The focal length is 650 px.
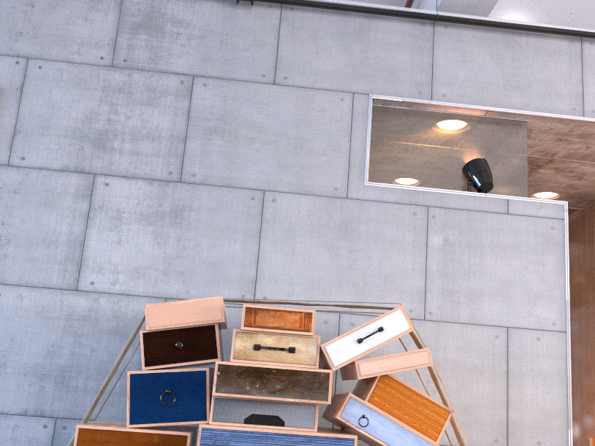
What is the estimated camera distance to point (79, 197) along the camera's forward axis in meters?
3.79

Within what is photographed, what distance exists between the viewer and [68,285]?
3661mm

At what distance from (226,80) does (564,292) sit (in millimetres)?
2435

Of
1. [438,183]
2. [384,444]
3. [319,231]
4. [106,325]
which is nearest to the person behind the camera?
[384,444]

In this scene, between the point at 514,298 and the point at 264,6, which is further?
the point at 264,6

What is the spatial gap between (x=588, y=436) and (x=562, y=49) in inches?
131

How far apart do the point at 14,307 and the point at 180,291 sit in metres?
0.91

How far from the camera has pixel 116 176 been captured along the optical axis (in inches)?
151

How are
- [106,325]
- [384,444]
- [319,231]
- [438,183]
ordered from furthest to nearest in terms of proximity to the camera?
[438,183] → [319,231] → [106,325] → [384,444]

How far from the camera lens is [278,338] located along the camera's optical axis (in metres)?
2.93

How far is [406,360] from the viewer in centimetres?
293

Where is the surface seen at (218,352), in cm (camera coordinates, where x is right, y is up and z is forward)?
(-37, -60, 298)

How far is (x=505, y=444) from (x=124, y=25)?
339cm

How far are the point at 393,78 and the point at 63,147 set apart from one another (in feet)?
6.81

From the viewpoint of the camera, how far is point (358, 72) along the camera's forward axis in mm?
4131

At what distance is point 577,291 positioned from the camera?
236 inches

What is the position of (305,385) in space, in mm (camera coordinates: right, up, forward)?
(35, -726, 2866)

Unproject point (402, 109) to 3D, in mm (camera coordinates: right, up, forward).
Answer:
(679, 739, 4210)

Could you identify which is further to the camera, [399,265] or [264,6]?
[264,6]

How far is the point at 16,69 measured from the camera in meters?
3.95

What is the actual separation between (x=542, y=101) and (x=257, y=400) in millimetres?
2688

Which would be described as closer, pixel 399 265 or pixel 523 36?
pixel 399 265

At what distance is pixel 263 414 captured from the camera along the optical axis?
291 cm
